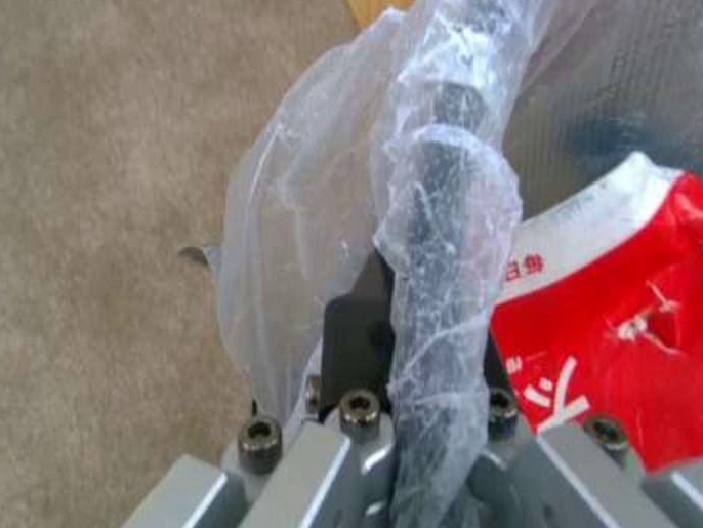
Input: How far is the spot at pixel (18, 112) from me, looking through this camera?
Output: 22.7 in.
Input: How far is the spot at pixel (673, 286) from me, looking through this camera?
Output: 6.8 in.
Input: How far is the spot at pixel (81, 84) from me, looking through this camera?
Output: 23.5 in.
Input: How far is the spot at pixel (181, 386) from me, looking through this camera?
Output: 17.4 in.
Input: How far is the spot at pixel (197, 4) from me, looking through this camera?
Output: 25.9 in.
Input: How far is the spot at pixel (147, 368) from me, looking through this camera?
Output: 17.6 in.
